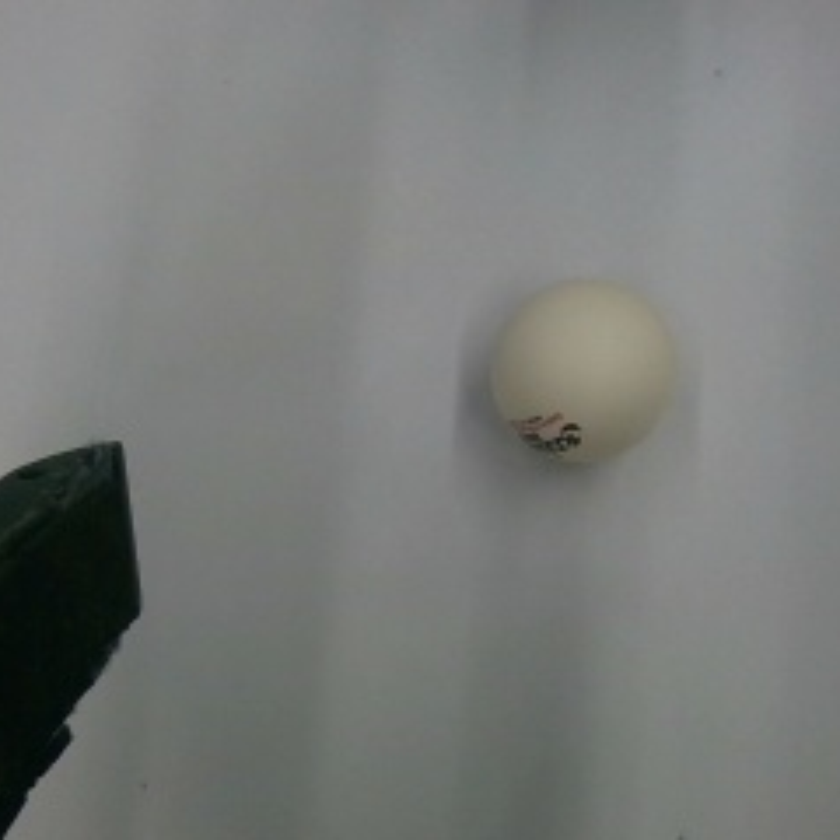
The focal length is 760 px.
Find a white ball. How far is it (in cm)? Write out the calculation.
Location: (582, 376)
Edge pixels: (518, 434), (647, 306)
Size in pixels = √((647 − 518)² + (434 − 306)²) = 182 px
Real size ≈ 3.8 cm
Distance from the camera = focal length × real size ÷ size in pixels = 760 × 3.8 ÷ 182 = 15.9 cm
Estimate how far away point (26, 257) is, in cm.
22.1
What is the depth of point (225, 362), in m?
0.205
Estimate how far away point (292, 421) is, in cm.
19.9
